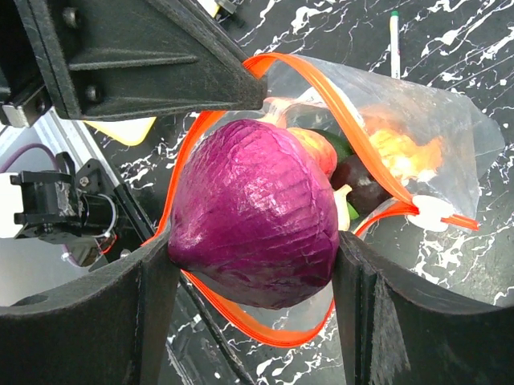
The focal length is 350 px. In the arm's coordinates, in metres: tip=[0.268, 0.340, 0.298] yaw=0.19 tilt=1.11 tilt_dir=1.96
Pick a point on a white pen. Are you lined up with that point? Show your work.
White pen: pixel (395, 67)
Where the gripper would land, going straight down: (257, 236)
Error right in the picture ~ 0.063 m
Error up in the picture ~ 0.214 m
Picture right, in the arm's axes = (cos(yaw), sin(yaw)) = (cos(0.19), sin(0.19)) = (0.982, 0.189)
Picture up, in the arm's axes = (-sin(yaw), cos(yaw)) = (-0.189, 0.982)
Move = error right * picture right + error up * picture up = 0.063 * (0.982, 0.189) + 0.214 * (-0.189, 0.982) = (0.021, 0.222) m
Target = tip + move = (0.268, 0.340) + (0.021, 0.222) = (0.289, 0.562) m
Distance to move = sqrt(0.021**2 + 0.222**2) = 0.223 m
Lined up (within 0.02 m)? 0.223 >= 0.02, so no
